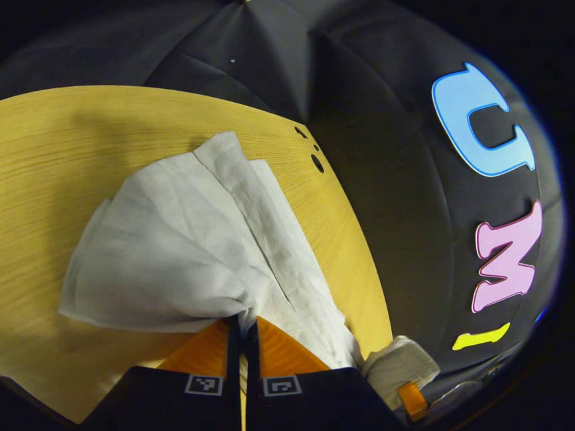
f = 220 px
From this vantage point, how far off is the point at (322, 288) in cm? Roughly is fine. The point at (322, 288) has a depth from the camera of 25 centimetres.
From this vantage point, how far off is the point at (286, 248) in cm? Roughly is fine. The point at (286, 248) has a depth from the camera of 20 centimetres.
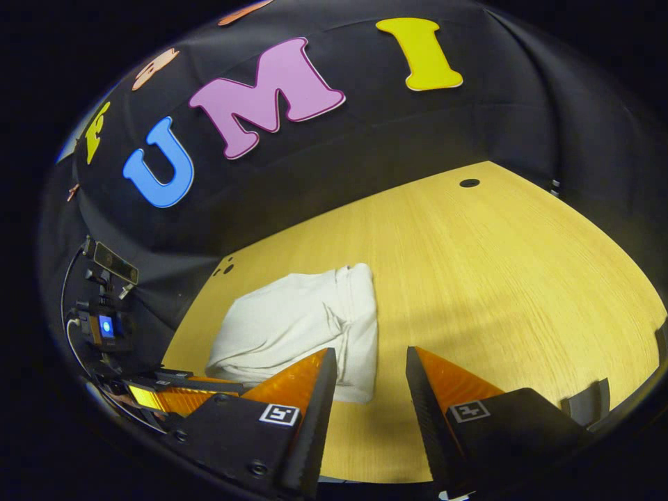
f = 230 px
From this vantage point, how far off is the counter at pixel (512, 278) in cm? Roughly is fine. The counter at pixel (512, 278) has a depth from the camera of 23 centimetres.
From this vantage point, how far off is the trousers at pixel (300, 323) in cm? Roughly is fine. The trousers at pixel (300, 323) has a depth from the camera of 33 centimetres.
